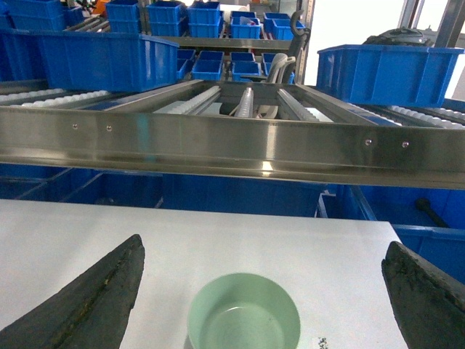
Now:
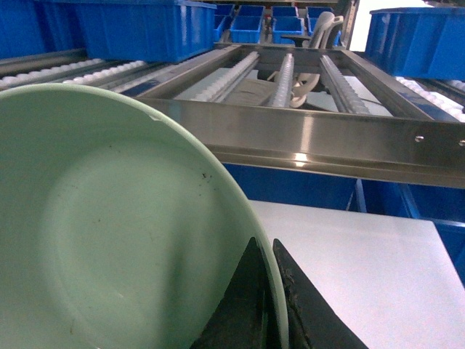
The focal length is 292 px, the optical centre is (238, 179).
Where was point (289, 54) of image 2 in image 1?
[249, 88]
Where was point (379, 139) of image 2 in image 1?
[335, 144]
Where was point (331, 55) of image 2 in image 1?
[287, 89]
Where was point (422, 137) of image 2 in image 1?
[370, 141]
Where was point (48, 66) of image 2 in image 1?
[4, 93]
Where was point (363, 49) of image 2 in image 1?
[315, 84]
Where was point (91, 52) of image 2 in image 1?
[52, 83]
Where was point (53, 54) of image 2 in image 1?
[10, 83]
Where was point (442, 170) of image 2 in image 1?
[392, 171]
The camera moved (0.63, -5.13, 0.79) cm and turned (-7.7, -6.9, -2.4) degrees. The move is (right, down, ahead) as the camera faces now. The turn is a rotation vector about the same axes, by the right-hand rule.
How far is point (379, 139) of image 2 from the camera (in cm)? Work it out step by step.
Same point in image 1: (335, 144)
Lens distortion: small
Corrected for the turn = (335, 144) rotated by (7.7, 6.9, 2.4) degrees = (381, 106)
Parallax in y = 106 - 139 = -33 px
Pixels from centre = 106 - 179 = -73 px
Depth = (focal length · move down - pixels from centre · move ahead) / parallax = (292 · (-5.13) - (-73) · 0.79) / (-33) = (-1497.96 - (-57.67)) / (-33) = -1440.29 / (-33) = 43.6 cm
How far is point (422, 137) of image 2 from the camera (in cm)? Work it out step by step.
Same point in image 1: (370, 141)
Lens distortion: small
Corrected for the turn = (370, 141) rotated by (7.7, 6.9, 2.4) degrees = (422, 103)
Parallax in y = 103 - 137 = -34 px
Pixels from centre = 103 - 179 = -76 px
Depth = (focal length · move down - pixels from centre · move ahead) / parallax = (292 · (-5.13) - (-76) · 0.79) / (-34) = (-1497.96 - (-60.04)) / (-34) = -1437.92 / (-34) = 42.3 cm
